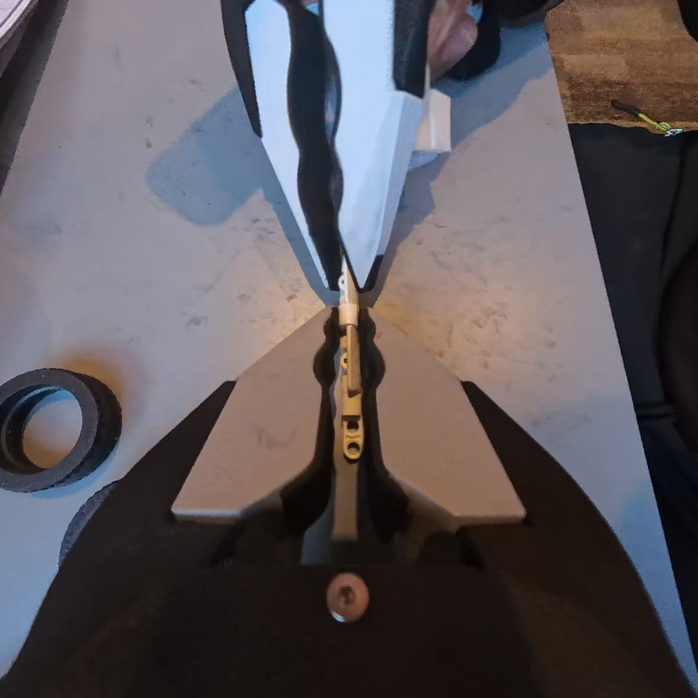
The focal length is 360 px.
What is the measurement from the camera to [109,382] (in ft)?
0.475

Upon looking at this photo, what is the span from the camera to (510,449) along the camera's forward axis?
0.076 meters

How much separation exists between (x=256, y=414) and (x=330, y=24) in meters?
0.116

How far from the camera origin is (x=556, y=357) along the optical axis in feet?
0.513

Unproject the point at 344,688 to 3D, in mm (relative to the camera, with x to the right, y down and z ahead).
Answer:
(-1, 40, 42)

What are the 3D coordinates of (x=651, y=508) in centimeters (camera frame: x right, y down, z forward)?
(12.1, 6.4, 14.3)

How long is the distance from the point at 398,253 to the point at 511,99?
0.112 m

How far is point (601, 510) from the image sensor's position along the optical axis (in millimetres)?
142

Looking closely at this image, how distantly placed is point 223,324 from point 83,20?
18.5 cm

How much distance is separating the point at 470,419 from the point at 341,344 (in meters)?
0.063

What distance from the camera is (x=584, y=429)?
0.491 ft

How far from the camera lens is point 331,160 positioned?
0.452 ft

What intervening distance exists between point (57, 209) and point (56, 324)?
0.055 meters

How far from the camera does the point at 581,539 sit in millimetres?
60

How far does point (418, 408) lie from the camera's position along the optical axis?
87 mm

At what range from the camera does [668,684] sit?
45 mm

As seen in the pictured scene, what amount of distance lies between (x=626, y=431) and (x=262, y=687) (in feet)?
0.547

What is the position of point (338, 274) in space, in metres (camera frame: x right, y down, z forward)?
(-0.004, -0.031, 0.145)
